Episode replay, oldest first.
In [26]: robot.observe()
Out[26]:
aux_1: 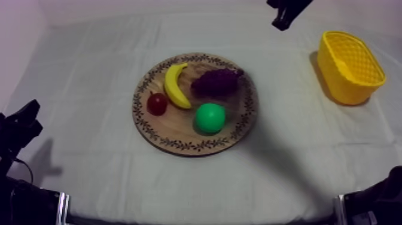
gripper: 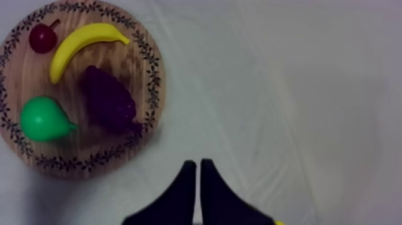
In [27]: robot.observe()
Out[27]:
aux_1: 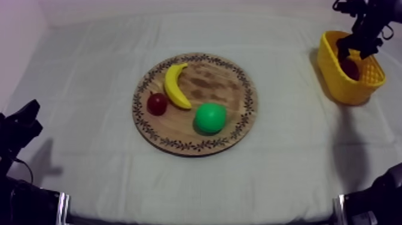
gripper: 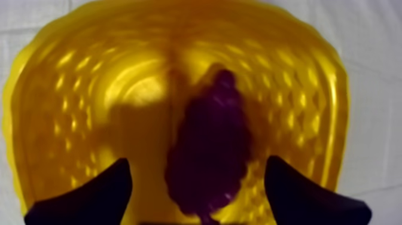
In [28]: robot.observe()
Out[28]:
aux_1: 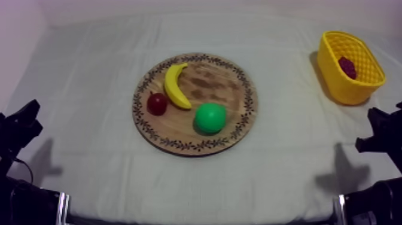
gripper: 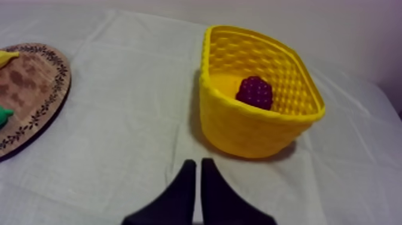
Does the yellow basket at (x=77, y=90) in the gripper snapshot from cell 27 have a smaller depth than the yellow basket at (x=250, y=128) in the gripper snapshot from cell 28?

Yes.

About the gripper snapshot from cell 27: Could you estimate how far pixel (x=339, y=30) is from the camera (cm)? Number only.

20.9

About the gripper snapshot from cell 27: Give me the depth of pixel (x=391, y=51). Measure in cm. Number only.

22.8

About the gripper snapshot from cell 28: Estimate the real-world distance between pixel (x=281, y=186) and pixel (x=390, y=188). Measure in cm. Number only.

28.5

